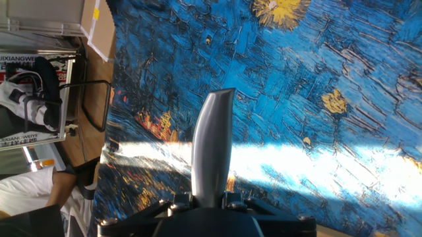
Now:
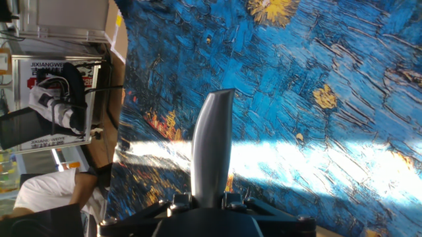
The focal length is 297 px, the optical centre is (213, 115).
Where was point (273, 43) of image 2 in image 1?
[280, 46]
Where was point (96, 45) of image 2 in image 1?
[70, 39]
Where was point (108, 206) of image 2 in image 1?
[94, 208]
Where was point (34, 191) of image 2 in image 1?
[8, 192]
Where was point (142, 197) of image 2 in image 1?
[133, 199]
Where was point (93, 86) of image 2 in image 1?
[68, 81]
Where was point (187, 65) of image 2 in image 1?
[184, 65]
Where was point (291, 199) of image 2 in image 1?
[296, 202]
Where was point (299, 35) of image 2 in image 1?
[307, 39]
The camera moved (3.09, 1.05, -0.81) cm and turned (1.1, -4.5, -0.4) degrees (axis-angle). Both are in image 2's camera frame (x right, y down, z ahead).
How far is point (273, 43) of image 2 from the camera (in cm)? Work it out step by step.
Match in image 1: (280, 46)
Lens distortion: small
Without the rotation = (280, 46) rotated by (-1.1, 4.5, 0.4) degrees = (305, 51)
Shift in x = 305 - 273 = 32 px
Pixels from centre = 305 - 213 = 92 px
Depth = (focal length * move right - pixels from centre * move ahead) / shift = (297 * 3.09 - 92 * (-0.81)) / 32 = (917.73 - (-74.52)) / 32 = 992.25 / 32 = 31.0 cm
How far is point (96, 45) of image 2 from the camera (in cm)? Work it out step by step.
Match in image 1: (70, 39)
Lens distortion: small
Without the rotation = (70, 39) rotated by (-1.1, 4.5, 0.4) degrees = (99, 47)
Shift in x = 99 - 96 = 3 px, too small to triangulate
Estimated depth ≈ 315.4 cm
